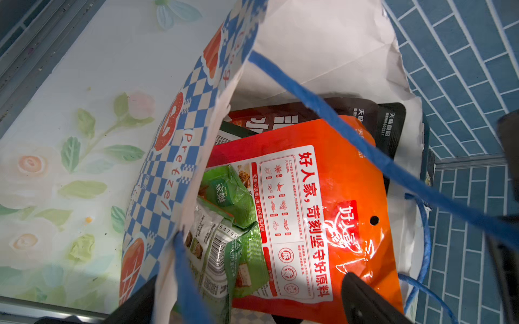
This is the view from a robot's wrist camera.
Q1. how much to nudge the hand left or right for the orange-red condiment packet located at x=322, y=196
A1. 5.7cm right, roughly.

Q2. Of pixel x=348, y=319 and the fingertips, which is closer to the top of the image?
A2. The fingertips are nearer the top of the image than pixel x=348, y=319.

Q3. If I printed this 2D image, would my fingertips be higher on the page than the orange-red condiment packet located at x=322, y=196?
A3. No.

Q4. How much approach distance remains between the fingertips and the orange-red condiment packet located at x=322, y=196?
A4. Something like 6.5cm.

